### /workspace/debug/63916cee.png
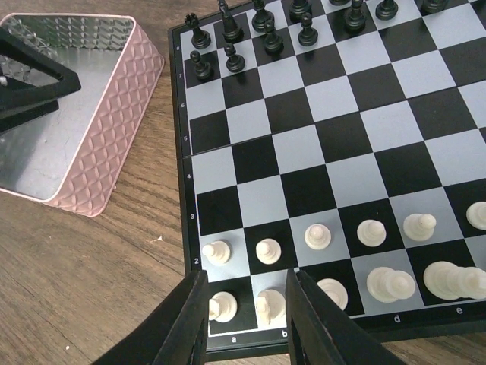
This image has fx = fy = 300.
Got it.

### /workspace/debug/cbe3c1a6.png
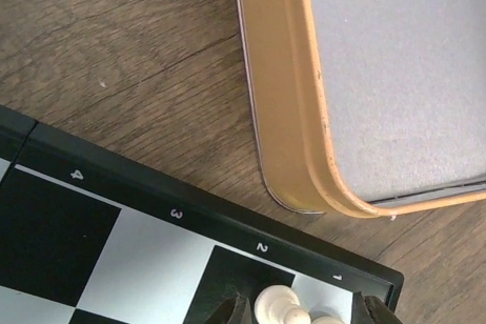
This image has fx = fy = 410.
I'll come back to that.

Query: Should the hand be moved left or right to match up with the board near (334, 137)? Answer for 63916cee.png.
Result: right
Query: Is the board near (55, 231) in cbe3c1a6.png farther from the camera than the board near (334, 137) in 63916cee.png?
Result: no
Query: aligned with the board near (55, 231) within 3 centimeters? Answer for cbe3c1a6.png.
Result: no
